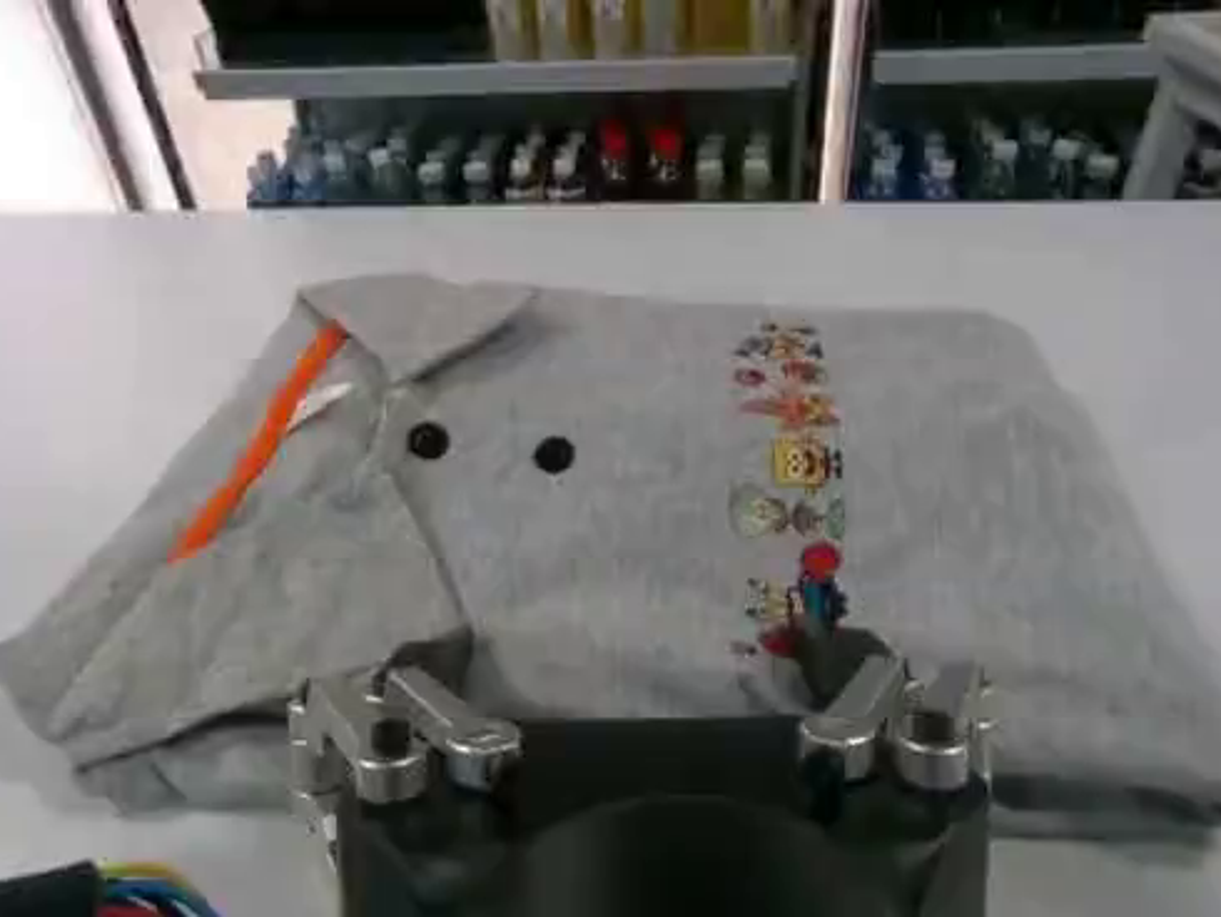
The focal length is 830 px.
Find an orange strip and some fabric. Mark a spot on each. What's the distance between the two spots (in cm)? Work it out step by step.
Orange strip: at (260, 454), depth ≈ 27.3 cm
Fabric: at (873, 492), depth ≈ 26.2 cm
Difference across the image ≈ 20.1 cm
Depth difference = 27.3 − 26.2 = 1.1 cm
Distance = √(difference across the image² + depth difference²) = √(20.1² + 1.1²) = 20.1 cm
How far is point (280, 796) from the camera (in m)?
0.197
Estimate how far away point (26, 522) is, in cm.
28.8
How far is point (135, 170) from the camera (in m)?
2.001
